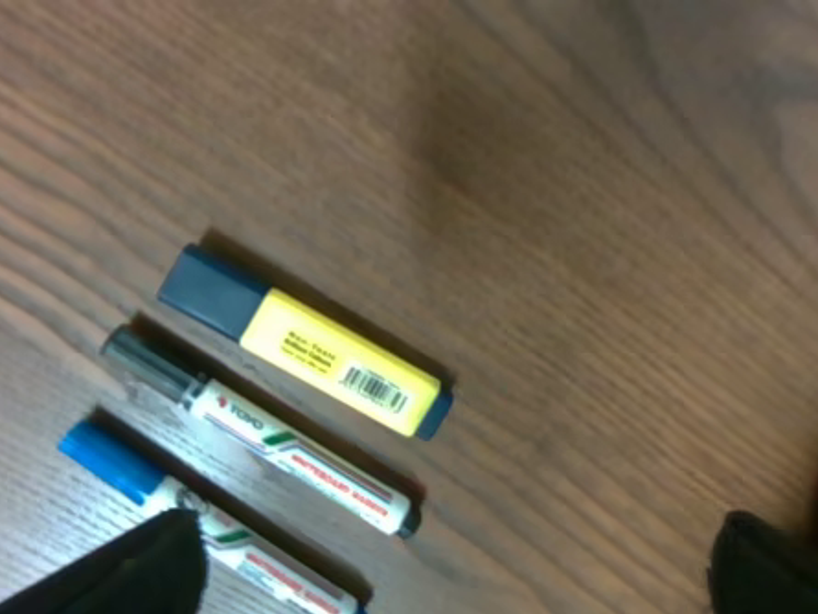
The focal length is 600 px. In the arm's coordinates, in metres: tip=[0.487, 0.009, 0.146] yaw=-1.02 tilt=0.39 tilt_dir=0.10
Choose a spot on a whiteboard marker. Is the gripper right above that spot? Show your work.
Whiteboard marker: pixel (210, 401)
Spot straight below the gripper: (387, 382)
Offset right in the image ≈ -0.066 m
Offset up in the image ≈ -0.006 m
Image right, in the arm's axes = (cos(yaw), sin(yaw)) = (cos(-1.02), sin(-1.02)) = (0.523, -0.852)
Image up, in the arm's axes = (-sin(yaw), cos(yaw)) = (0.852, 0.523)
Move = offset right · image right + offset up · image up = -0.066 · (0.523, -0.852) + (-0.006) · (0.852, 0.523) = (-0.040, 0.053) m
New position = tip + move = (0.487, 0.009) + (-0.040, 0.053) = (0.447, 0.062) m
Length of the move = √((-0.040)² + 0.053²) = 0.066 m
Lined up (within 0.02 m)? 0.066 ≥ 0.02, so no
